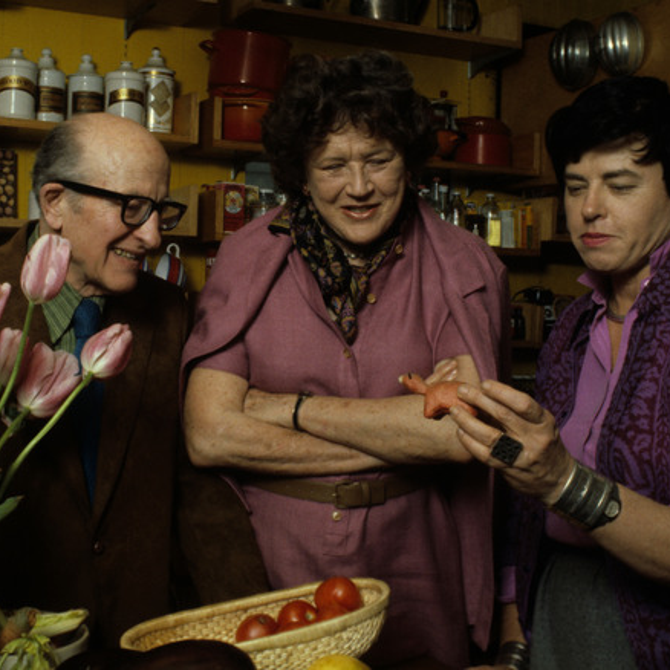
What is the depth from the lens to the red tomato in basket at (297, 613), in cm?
109.4
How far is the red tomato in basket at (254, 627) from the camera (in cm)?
106.1
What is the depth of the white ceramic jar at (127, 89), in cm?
322.1
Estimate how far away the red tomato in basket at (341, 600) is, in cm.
110.1
